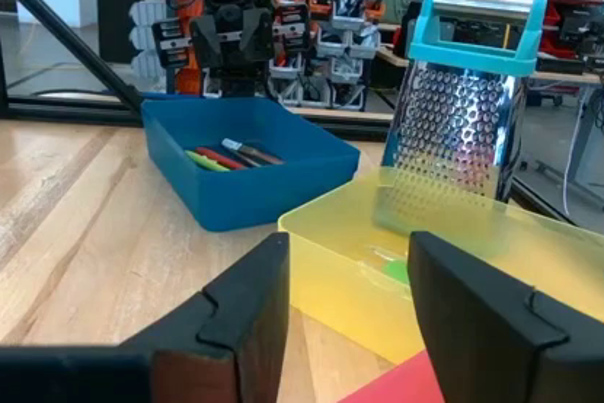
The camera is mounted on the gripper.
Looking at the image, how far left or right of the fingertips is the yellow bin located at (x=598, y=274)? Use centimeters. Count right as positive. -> 22.8
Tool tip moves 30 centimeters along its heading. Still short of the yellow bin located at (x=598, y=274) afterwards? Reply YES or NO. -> NO
